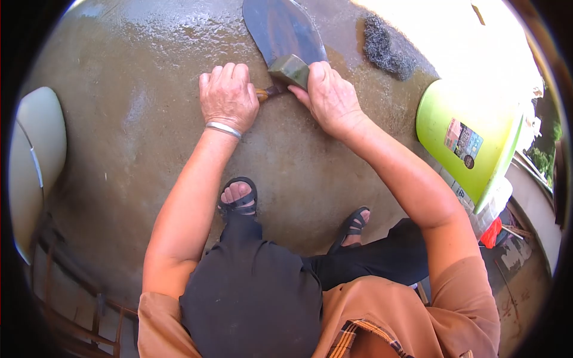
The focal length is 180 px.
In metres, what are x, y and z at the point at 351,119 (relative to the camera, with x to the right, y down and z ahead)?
(0.094, -0.094, 0.252)

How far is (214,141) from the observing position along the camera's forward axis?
0.249m

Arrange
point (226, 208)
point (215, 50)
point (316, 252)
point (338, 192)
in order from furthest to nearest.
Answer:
point (316, 252), point (338, 192), point (226, 208), point (215, 50)

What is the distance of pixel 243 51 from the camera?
0.245m

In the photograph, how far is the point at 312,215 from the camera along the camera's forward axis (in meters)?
0.556

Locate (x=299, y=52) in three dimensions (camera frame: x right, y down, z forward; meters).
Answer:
(0.020, -0.227, 0.263)

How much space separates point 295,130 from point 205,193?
0.734ft

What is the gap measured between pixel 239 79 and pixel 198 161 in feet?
0.435

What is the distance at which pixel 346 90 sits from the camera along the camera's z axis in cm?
24.3

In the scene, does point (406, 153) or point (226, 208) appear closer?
point (406, 153)

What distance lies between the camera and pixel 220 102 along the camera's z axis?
0.239 m

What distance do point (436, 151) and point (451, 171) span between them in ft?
0.231

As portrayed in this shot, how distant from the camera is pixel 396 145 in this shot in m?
0.229

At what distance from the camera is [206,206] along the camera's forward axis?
0.229m

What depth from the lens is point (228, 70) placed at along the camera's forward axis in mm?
228

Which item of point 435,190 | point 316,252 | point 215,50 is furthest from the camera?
point 316,252

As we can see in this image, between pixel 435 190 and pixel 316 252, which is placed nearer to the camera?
pixel 435 190

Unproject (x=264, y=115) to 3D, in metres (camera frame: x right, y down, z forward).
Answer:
(-0.045, -0.127, 0.333)

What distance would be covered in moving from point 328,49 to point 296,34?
71 millimetres

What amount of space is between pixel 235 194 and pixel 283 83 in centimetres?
25.0

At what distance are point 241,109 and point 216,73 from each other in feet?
0.242

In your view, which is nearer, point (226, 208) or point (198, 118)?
point (198, 118)

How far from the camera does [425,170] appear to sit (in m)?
0.214
